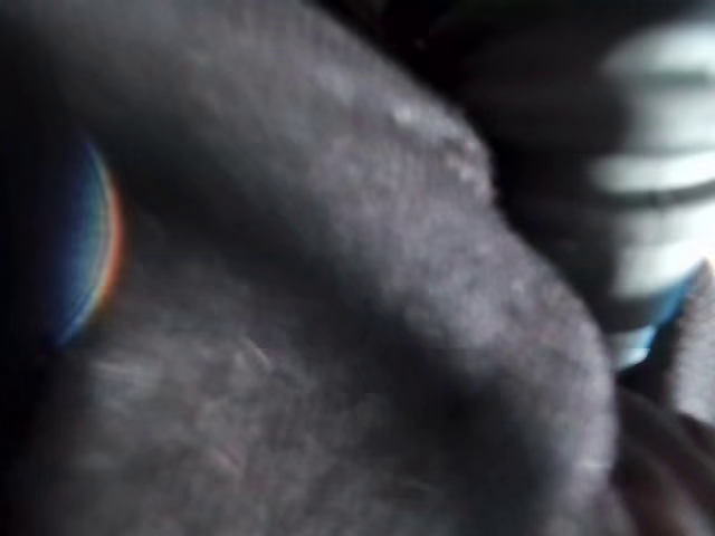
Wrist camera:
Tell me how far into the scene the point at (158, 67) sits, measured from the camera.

Maybe 66 mm.

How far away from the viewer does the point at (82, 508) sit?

About 67 mm from the camera.

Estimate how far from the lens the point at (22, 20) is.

The camera is 62 mm from the point at (22, 20).

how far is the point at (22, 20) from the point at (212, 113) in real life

Around 38 mm.

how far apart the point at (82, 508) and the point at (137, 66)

My estimate is 86 mm.

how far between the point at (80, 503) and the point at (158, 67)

Best guess: 85 mm.

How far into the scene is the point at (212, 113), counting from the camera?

Depth: 68 mm.

